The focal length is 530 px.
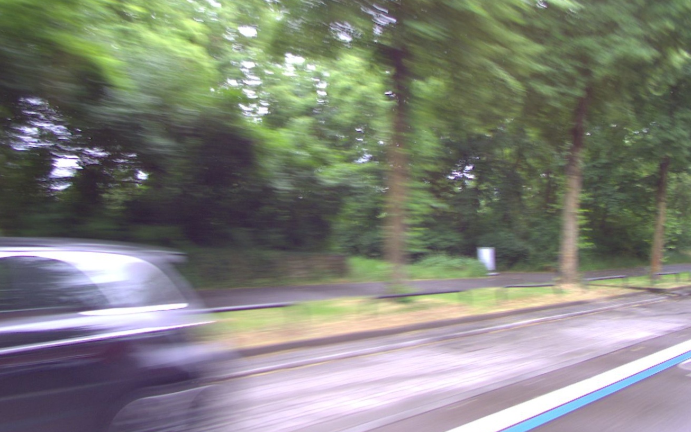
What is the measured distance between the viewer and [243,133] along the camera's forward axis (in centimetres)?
1208

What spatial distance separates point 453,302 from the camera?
10743mm

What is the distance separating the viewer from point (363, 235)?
77.7 ft

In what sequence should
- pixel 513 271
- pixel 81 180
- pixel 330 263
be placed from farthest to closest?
pixel 513 271
pixel 330 263
pixel 81 180

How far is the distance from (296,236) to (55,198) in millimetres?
7057

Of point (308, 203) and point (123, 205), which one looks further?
point (308, 203)

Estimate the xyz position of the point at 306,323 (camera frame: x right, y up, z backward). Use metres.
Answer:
(-0.60, -1.56, -7.82)

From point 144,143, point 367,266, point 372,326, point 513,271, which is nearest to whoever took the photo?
point 372,326

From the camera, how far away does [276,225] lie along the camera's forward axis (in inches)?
654

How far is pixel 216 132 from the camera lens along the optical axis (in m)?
13.2

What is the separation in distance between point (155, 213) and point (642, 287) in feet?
53.2

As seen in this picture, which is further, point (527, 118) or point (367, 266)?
point (367, 266)

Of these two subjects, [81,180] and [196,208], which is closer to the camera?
[81,180]

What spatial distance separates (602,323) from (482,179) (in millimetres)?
21958

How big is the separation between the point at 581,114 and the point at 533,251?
11.4 metres

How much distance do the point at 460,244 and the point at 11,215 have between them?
1955 centimetres

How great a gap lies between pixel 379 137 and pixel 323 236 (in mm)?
6054

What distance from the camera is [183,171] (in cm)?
1446

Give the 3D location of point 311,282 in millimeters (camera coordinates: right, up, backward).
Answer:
(-992, -1827, -14770)

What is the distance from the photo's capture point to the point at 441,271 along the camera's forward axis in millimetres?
19271

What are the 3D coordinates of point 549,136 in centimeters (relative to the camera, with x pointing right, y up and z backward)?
(688, 259, -1894)

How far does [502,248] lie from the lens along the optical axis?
25.8 metres

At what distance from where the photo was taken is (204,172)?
45.8 feet
